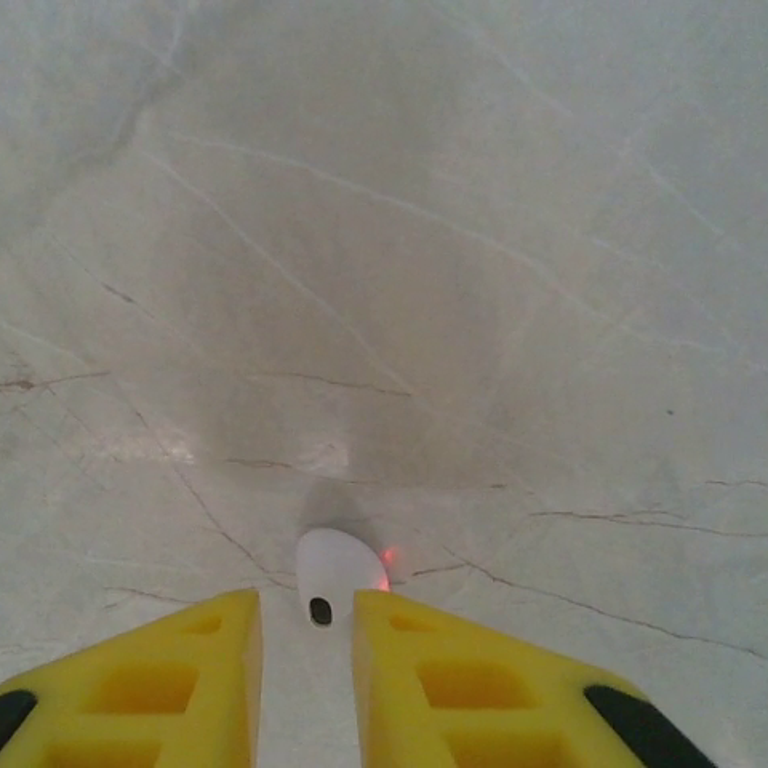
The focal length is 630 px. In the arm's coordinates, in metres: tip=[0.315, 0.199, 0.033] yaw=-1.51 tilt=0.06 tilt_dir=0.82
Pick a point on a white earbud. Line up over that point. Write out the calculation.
White earbud: at (336, 567)
Spot straight below the gripper: (309, 538)
Offset right in the image ≈ 0.006 m
Offset up in the image ≈ -0.005 m
Image right, in the arm's axes = (cos(yaw), sin(yaw)) = (cos(-1.51), sin(-1.51)) = (0.061, -0.998)
Image up, in the arm's axes = (-sin(yaw), cos(yaw)) = (0.998, 0.061)
Move = offset right × image right + offset up × image up = 0.006 × (0.061, -0.998) + (-0.005) × (0.998, 0.061) = (-0.005, -0.006) m
New position = tip + move = (0.315, 0.199) + (-0.005, -0.006) = (0.310, 0.193) m
Distance to move = √((-0.005)² + (-0.006)²) = 0.008 m
Lined up before the move (within 0.02 m)? 0.008 < 0.02, so yes
